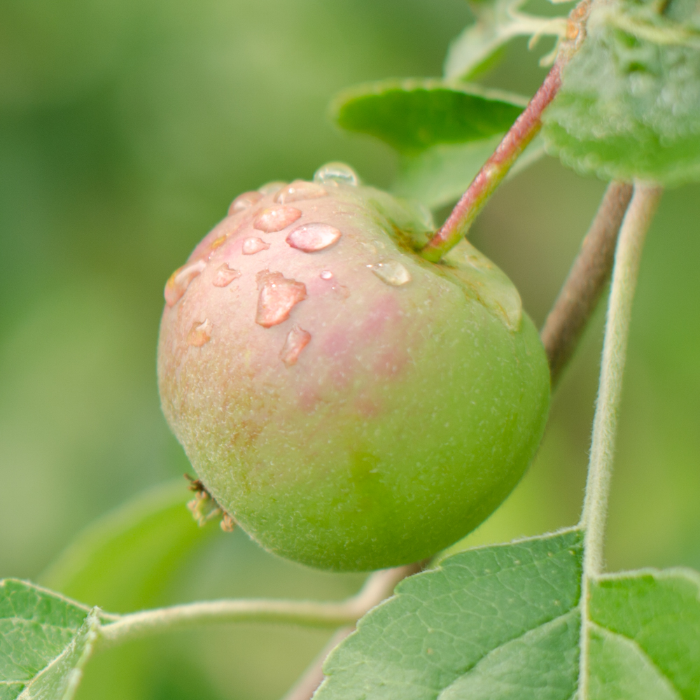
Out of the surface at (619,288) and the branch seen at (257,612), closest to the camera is the surface at (619,288).
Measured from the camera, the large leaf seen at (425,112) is 17 cm away.
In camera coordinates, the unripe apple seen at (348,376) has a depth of 12 cm.
